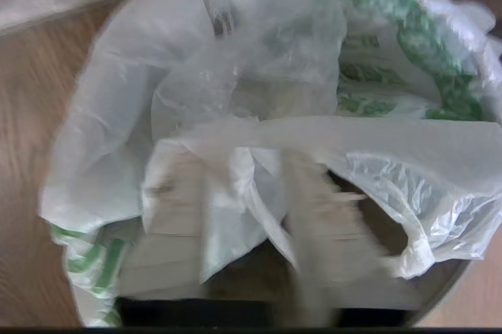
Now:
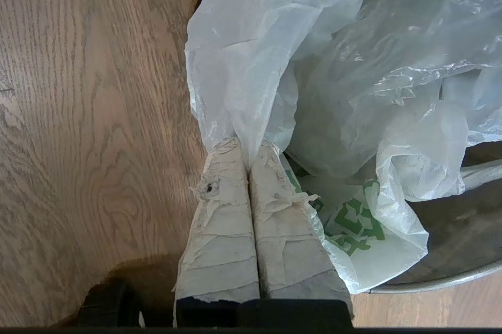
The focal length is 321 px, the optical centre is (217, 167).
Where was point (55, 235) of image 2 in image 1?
[12, 314]
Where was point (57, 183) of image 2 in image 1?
[7, 258]
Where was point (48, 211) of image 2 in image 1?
[1, 290]
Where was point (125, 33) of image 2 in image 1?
[53, 102]
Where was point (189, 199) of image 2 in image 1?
hidden
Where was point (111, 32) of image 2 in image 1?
[39, 103]
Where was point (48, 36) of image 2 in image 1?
out of view
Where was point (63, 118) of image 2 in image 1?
[4, 192]
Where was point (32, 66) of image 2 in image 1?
out of view
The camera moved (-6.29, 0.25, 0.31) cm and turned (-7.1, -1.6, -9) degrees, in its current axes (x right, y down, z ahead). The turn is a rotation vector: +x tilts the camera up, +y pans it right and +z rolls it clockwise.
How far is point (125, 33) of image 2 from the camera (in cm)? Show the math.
Same point in image 1: (53, 102)
Lens distortion: small
With the camera's turn undone = (53, 102) rotated by (7.1, 1.6, 9) degrees = (74, 35)
Shift in x = 74 − 125 = -51 px
Pixels from centre = 74 − 217 = -143 px
Depth = (focal length × move right − pixels from centre × move ahead) ÷ shift = (321 × (-6.29) − (-143) × 0.31) ÷ (-51) = (-2019.09 − (-44.33)) ÷ (-51) = -1974.76 ÷ (-51) = 38.7 cm
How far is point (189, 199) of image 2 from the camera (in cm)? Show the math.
Same point in image 1: hidden, so can't triangulate
Depth ≈ 48.4 cm
